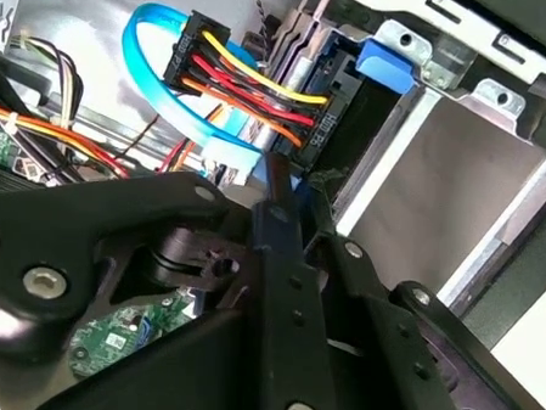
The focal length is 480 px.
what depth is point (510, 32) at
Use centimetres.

13 cm

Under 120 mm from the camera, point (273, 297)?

yes

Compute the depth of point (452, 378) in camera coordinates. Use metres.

0.10 m

